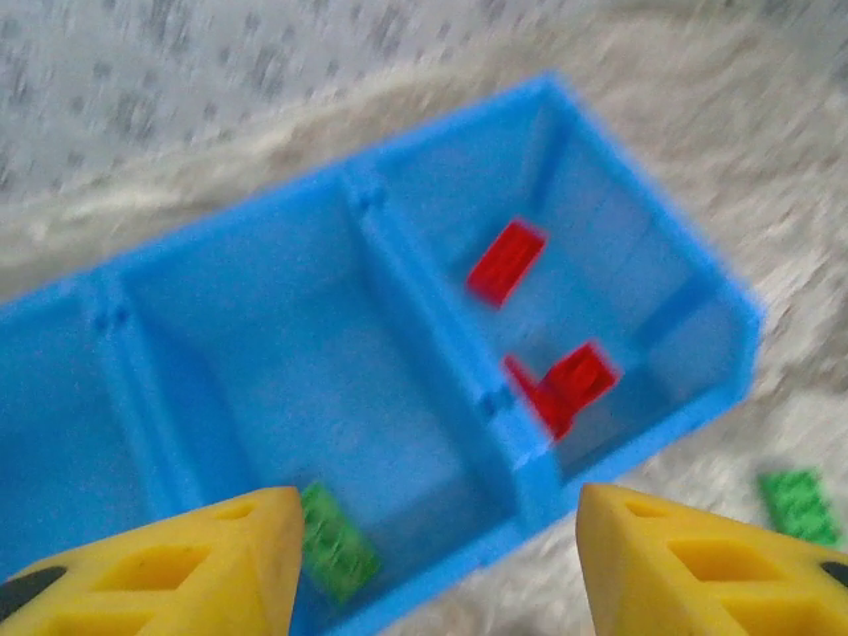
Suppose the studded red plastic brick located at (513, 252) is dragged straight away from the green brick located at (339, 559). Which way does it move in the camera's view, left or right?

Right

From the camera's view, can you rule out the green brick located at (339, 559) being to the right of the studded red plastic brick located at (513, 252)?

Yes

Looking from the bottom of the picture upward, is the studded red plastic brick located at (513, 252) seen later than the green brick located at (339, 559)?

Yes

